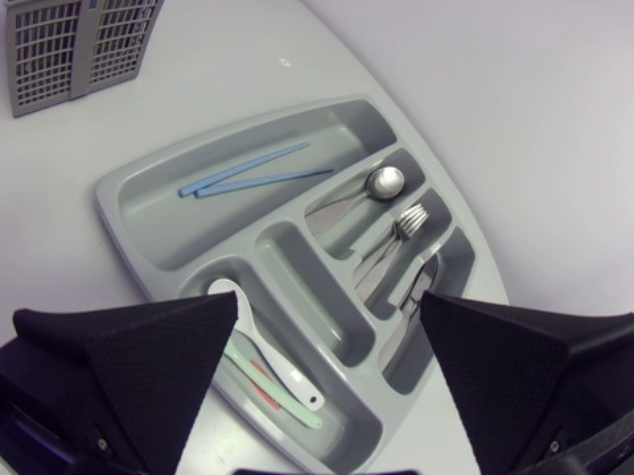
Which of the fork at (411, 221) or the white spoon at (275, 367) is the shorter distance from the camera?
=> The white spoon is in front.
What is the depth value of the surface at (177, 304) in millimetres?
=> It's about 73 millimeters away.
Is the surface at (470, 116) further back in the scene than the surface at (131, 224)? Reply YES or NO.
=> YES
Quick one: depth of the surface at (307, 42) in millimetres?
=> The depth is 482 millimeters.
